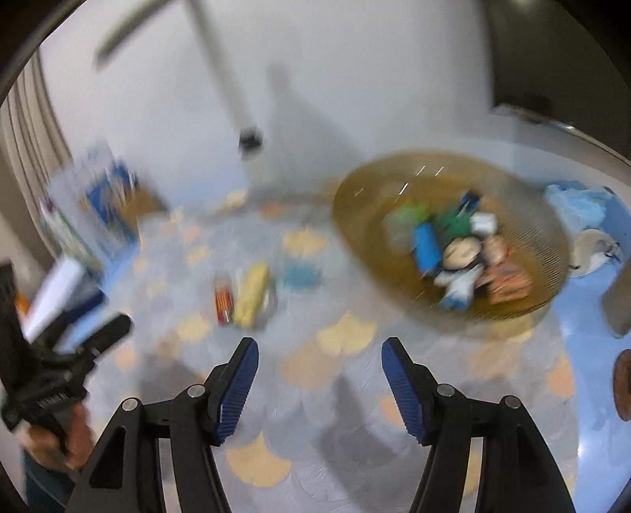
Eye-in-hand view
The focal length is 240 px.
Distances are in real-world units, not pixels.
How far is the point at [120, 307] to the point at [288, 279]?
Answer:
about 352 mm
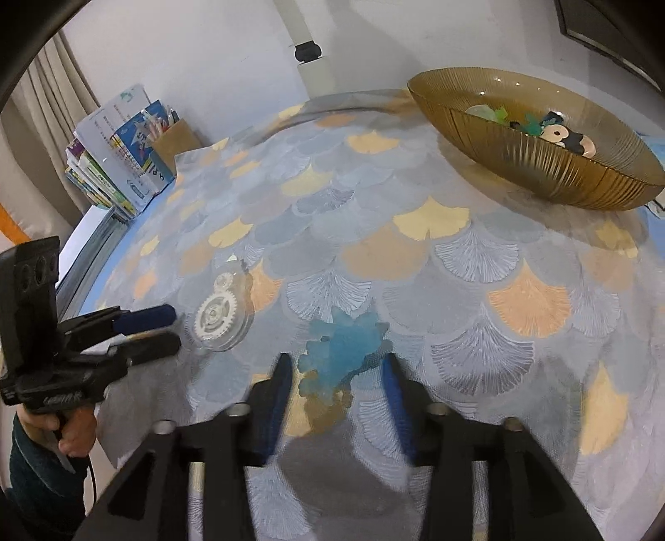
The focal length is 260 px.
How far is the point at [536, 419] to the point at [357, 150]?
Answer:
about 283 mm
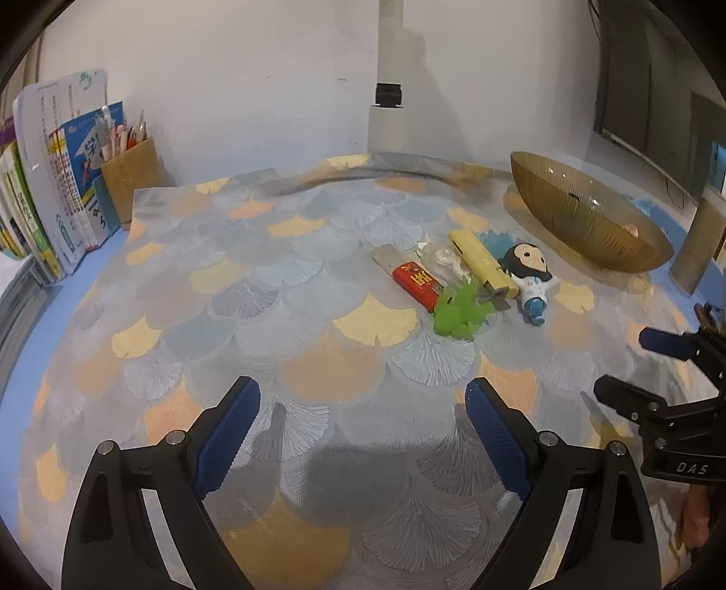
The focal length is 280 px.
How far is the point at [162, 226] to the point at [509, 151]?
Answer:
about 553 mm
